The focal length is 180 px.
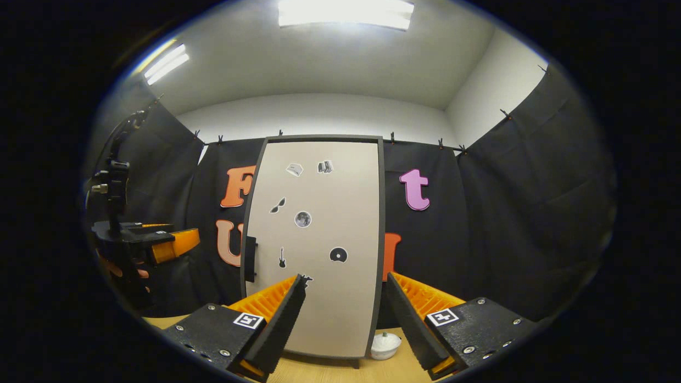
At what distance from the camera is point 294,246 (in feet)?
1.407

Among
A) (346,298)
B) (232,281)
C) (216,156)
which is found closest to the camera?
(346,298)

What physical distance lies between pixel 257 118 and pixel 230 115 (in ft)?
1.513

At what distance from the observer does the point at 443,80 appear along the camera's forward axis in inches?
58.11

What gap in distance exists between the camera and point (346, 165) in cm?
50.6

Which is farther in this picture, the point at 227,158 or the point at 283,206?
the point at 227,158

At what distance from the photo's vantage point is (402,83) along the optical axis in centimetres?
175.7

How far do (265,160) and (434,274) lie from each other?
0.977 metres

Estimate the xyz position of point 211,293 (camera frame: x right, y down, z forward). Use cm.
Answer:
(-76.4, 67.0, 65.0)

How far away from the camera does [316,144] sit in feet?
1.783

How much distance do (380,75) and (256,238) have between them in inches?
90.52

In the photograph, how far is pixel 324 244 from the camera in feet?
1.404

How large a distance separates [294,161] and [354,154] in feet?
0.604

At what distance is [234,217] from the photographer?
898mm

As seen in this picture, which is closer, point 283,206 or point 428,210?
point 283,206

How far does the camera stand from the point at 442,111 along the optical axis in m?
2.033

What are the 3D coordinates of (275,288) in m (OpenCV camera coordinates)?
(-0.048, 0.081, 0.106)

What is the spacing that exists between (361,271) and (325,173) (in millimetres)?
316

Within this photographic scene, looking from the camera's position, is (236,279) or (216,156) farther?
(216,156)

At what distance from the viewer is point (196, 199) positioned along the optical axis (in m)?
0.903

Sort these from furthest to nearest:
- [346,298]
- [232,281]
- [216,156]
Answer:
[216,156], [232,281], [346,298]

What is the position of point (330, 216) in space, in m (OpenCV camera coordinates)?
(-0.026, 0.074, 0.454)

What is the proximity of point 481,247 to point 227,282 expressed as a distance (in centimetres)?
143.4
